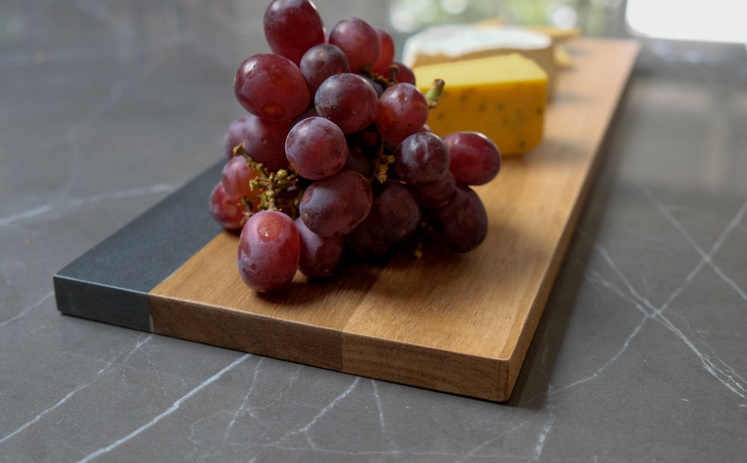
What's the length of the vector from the grape stem at (267, 184) to the point at (377, 317)?
1) 0.061 m
2) 0.133 m
3) 0.290 m
1
Quick one: depth of the point at (368, 291)?
1) 1.547 m
2) 0.179 m
3) 0.754 m
4) 0.368 m
4
How far is the wooden serving board at (377, 299) from the red grape at (268, 251)?
1) 0.042 m
2) 0.020 m
1
Is the point at (509, 186) or is the grape stem at (267, 184) the farther one from the camera?
1) the point at (509, 186)
2) the grape stem at (267, 184)
1
If you measured straight from the point at (368, 291) to the point at (509, 186) with a ruler, what would you get?
1) 0.174 m
2) 0.073 m
3) 0.113 m
4) 0.267 m
3
From where this photo was taken, how far away is the wooden serving board at (377, 299)?
1) 0.363 m
2) 0.217 m
1
